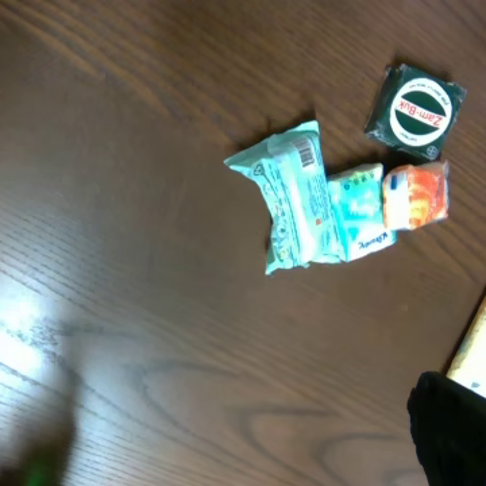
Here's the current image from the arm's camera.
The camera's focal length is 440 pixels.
Query: gripper has to go right for the snack bag seen at (415, 184)? Answer in JSON.
Result: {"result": true}
Query: How far in front of the tool tip does the snack bag seen at (415, 184) sit along the gripper's pointing direction, ignoring sideways offset in metres? Answer in JSON.
Result: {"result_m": 0.268}
Query: How much farther forward along the gripper's pointing direction is the teal packet seen at (282, 162) than the fingertips in metres? Answer in JSON.
Result: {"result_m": 0.270}
Query: For alignment with the teal packet seen at (282, 162), is a left correction of the hand required? Answer in JSON.
Result: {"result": false}
